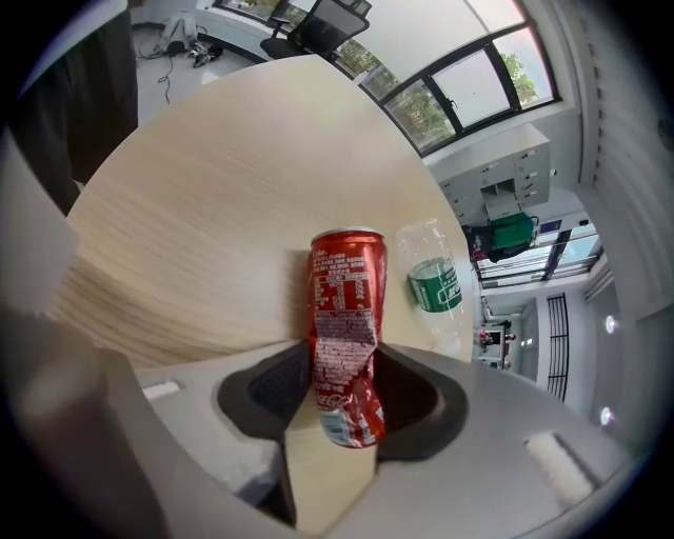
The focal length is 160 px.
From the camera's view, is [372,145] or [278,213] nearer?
[278,213]

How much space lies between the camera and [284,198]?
0.128 metres

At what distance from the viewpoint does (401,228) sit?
24.0 cm

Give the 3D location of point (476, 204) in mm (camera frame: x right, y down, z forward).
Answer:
(1722, -785, 1617)

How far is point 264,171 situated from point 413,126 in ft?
8.725

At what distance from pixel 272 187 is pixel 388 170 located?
227 mm

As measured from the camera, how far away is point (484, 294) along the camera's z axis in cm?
454.8

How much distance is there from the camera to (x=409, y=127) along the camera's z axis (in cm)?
173.0

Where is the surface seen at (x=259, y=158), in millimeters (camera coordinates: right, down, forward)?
(-74, -95, 116)

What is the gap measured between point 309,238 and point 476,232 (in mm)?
3307

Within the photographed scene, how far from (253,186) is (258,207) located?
0.75 inches

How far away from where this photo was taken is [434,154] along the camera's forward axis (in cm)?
184.9

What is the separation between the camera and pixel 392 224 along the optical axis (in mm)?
227

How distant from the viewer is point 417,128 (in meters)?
1.700

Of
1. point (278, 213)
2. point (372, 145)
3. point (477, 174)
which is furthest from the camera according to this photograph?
point (477, 174)

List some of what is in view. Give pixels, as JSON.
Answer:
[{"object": "can", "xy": [345, 325]}]

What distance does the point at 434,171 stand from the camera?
1695 mm

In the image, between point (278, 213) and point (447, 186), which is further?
point (447, 186)
